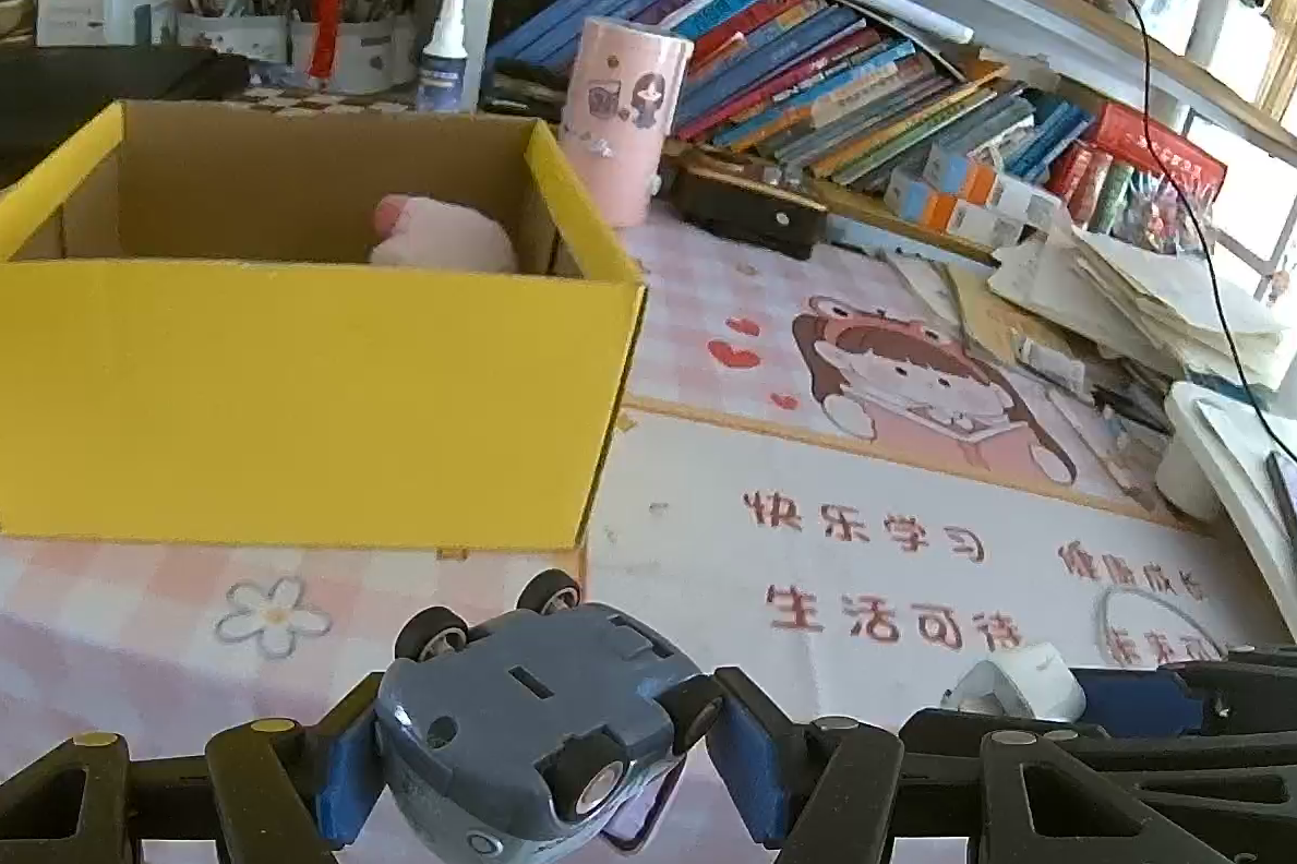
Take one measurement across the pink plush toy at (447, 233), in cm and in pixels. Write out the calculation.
Physical span ~ 6.6 cm
Edges: (373, 228), (508, 238)
Span in the image = sqrt((508 - 373)**2 + (238 - 228)**2) = 135 px
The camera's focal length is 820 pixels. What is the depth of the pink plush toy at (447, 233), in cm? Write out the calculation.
Depth = focal length * physical span / span in the image = 820 * 6.6 / 135 = 40.1 cm
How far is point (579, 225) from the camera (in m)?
0.315
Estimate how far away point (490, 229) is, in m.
0.381
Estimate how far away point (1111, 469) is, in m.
0.488
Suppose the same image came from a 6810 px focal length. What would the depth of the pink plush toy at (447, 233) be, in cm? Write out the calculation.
Depth = focal length * physical span / span in the image = 6810 * 6.6 / 135 = 332.9 cm
